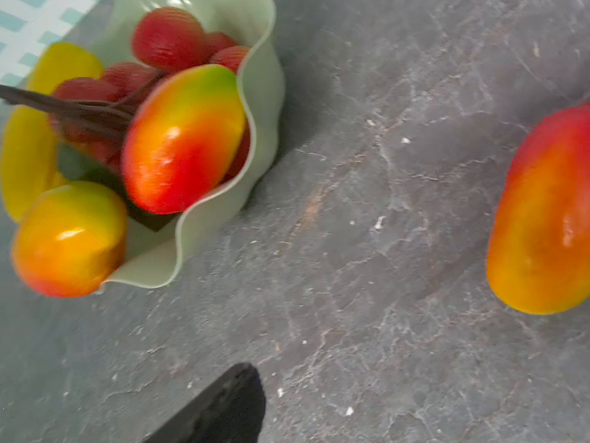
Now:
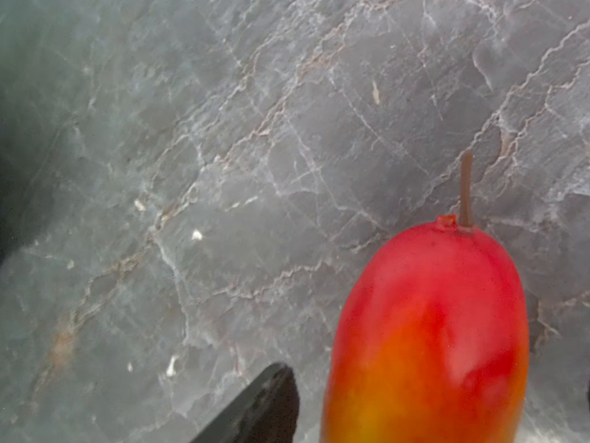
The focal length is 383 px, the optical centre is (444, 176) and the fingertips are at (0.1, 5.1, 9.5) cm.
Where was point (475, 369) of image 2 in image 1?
out of view
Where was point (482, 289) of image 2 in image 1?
out of view
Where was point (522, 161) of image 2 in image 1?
out of view
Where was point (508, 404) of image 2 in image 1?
out of view
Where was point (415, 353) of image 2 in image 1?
[562, 171]
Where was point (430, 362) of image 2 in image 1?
[571, 176]
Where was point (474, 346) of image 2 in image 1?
out of view
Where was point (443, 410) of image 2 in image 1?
[578, 207]
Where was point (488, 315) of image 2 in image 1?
out of view
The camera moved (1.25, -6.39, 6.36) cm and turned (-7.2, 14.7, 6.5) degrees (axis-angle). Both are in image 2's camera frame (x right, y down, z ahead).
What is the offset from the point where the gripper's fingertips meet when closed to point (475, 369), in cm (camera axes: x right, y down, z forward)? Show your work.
Same point in image 1: out of view, so can't triangulate
Estimated depth: about 8.9 cm
Right of the camera: about 0.7 cm
Down from the camera: about 4.2 cm
From the fingertips = (right, down, depth) - fingertips = (0.7, 4.2, 8.9) - (0.1, 5.1, 9.5) = (0.6, -0.9, -0.6) cm
Between the fingers? maybe
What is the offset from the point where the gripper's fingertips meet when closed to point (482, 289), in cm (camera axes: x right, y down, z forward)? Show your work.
Same point in image 1: out of view, so can't triangulate
Estimated depth: about 9.4 cm
Right of the camera: about 0.9 cm
Down from the camera: about 2.6 cm
From the fingertips = (right, down, depth) - fingertips = (0.9, 2.6, 9.4) - (0.1, 5.1, 9.5) = (0.8, -2.5, -0.1) cm
Between the fingers? no
